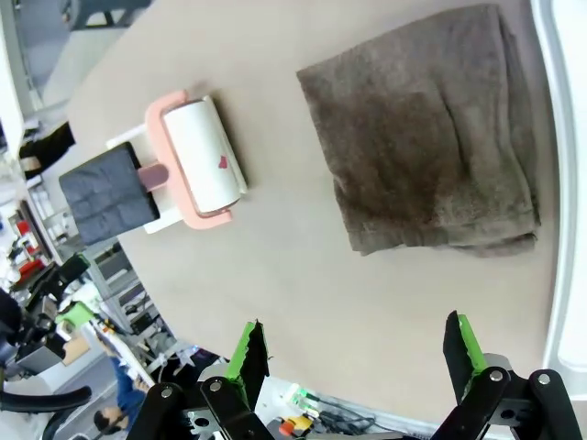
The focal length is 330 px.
What's the distance between the spot at (526, 282) and the towel at (430, 128)?
a) 10.3 centimetres
b) 14.5 centimetres
-> b
Please report the distance between the lens and the towel at (430, 128).
a) 20.0 centimetres
b) 6.1 centimetres
c) 11.0 centimetres
-> a
Now find how far the spot at (505, 85) is from the spot at (198, 124).
a) 24.8 centimetres
b) 51.2 centimetres
-> a
